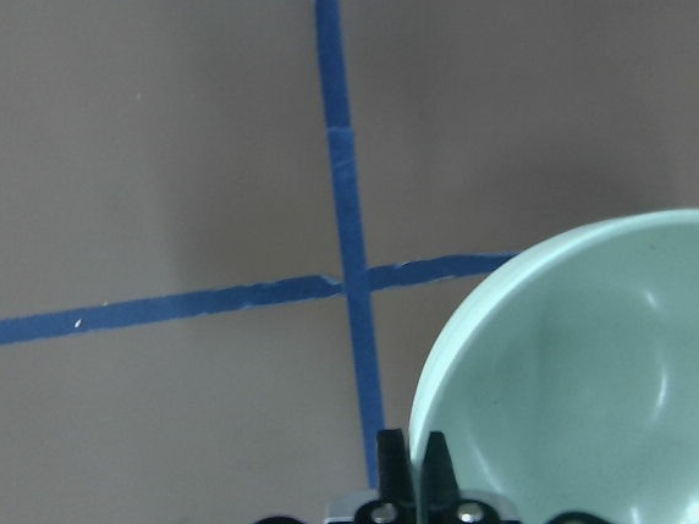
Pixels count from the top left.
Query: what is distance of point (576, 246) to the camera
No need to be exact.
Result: 15 centimetres
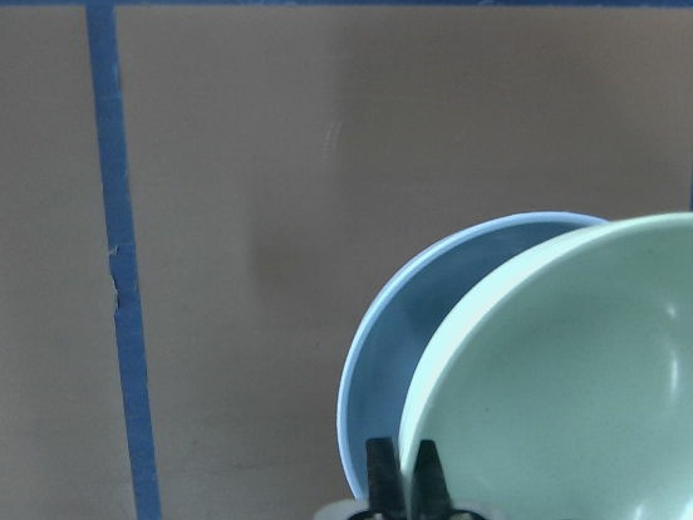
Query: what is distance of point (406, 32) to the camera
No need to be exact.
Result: 22 centimetres
